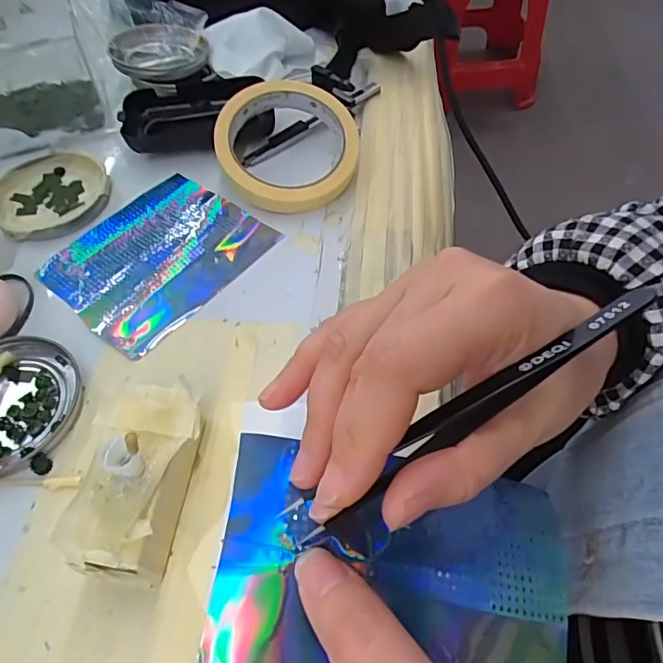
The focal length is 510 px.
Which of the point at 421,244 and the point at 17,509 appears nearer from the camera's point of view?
the point at 17,509

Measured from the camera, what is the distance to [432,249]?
32.8cm

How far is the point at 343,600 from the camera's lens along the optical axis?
14.0cm

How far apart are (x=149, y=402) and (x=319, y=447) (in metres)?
0.10

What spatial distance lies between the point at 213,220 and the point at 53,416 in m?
0.16

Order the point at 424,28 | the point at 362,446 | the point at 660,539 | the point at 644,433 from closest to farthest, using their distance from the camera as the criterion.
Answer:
the point at 362,446
the point at 660,539
the point at 644,433
the point at 424,28

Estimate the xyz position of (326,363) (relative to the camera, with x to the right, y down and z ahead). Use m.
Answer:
(-0.002, 0.011, 0.171)

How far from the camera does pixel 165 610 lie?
21.7 cm

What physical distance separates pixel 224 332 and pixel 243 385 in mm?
37

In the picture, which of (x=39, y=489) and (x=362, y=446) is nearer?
(x=362, y=446)

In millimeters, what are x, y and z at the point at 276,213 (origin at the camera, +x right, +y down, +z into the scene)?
(-37, -80, 347)

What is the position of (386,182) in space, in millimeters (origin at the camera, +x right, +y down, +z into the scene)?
(38, -103, 354)

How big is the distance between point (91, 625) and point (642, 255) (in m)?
0.27

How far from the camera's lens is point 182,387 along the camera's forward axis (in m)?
0.24

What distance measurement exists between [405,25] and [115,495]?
0.41 metres

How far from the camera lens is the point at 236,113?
35.5 cm

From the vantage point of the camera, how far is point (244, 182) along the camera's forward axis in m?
0.34

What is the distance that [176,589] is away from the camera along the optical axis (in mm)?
222

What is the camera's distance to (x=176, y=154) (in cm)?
38.6

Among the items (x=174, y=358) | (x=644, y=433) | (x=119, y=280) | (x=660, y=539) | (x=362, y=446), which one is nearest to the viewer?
(x=362, y=446)

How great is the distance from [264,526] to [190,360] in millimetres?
143

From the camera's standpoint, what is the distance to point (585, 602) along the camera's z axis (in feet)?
0.67

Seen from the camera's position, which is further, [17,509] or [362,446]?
[17,509]
